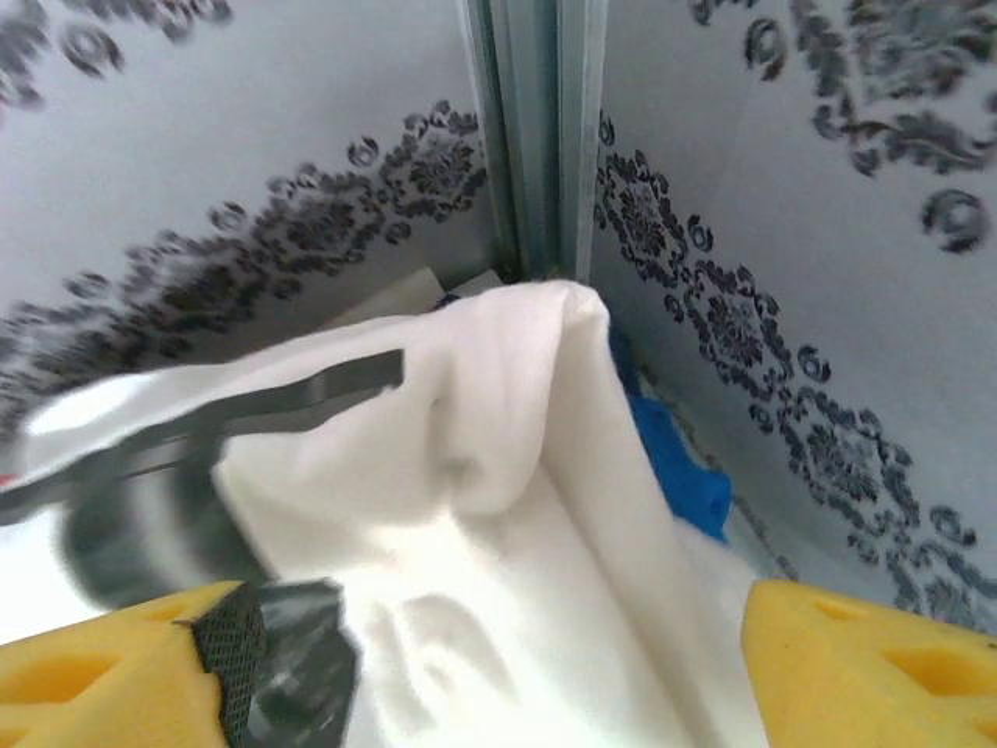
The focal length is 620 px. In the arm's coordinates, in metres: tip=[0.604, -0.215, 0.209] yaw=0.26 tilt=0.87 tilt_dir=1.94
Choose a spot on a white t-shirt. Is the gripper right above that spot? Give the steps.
White t-shirt: pixel (514, 530)
Going straight down, the gripper lands at: (518, 619)
Offset right in the picture ≈ 0.000 m
Offset up in the picture ≈ 0.016 m
Picture right, in the arm's axes = (cos(yaw), sin(yaw)) = (cos(0.26), sin(0.26)) = (0.966, 0.257)
Picture up, in the arm's axes = (-sin(yaw), cos(yaw)) = (-0.257, 0.966)
Move = offset right × picture right + offset up × picture up = 0.000 × (0.966, 0.257) + 0.016 × (-0.257, 0.966) = (-0.004, 0.015) m
Target = tip + move = (0.604, -0.215) + (-0.004, 0.015) = (0.600, -0.200) m
Length of the move = √((-0.004)² + 0.015²) = 0.016 m
Lined up (within 0.02 m)? 0.016 < 0.02, so yes
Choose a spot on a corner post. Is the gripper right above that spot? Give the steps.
Corner post: pixel (538, 141)
Going straight down, the gripper lands at: (518, 619)
Offset right in the picture ≈ 0.004 m
Offset up in the picture ≈ 0.186 m
Picture right, in the arm's axes = (cos(yaw), sin(yaw)) = (cos(0.26), sin(0.26)) = (0.966, 0.257)
Picture up, in the arm's axes = (-sin(yaw), cos(yaw)) = (-0.257, 0.966)
Move = offset right × picture right + offset up × picture up = 0.004 × (0.966, 0.257) + 0.186 × (-0.257, 0.966) = (-0.044, 0.181) m
Target = tip + move = (0.604, -0.215) + (-0.044, 0.181) = (0.560, -0.034) m
Length of the move = √((-0.044)² + 0.181²) = 0.186 m
Lined up (within 0.02 m)? 0.186 ≥ 0.02, so no
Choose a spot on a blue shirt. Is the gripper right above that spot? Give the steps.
Blue shirt: pixel (686, 468)
Going straight down, the gripper lands at: (518, 619)
Offset right in the picture ≈ 0.054 m
Offset up in the picture ≈ 0.058 m
Picture right, in the arm's axes = (cos(yaw), sin(yaw)) = (cos(0.26), sin(0.26)) = (0.966, 0.257)
Picture up, in the arm's axes = (-sin(yaw), cos(yaw)) = (-0.257, 0.966)
Move = offset right × picture right + offset up × picture up = 0.054 × (0.966, 0.257) + 0.058 × (-0.257, 0.966) = (0.037, 0.070) m
Target = tip + move = (0.604, -0.215) + (0.037, 0.070) = (0.641, -0.145) m
Length of the move = √(0.037² + 0.070²) = 0.079 m
Lined up (within 0.02 m)? 0.079 ≥ 0.02, so no
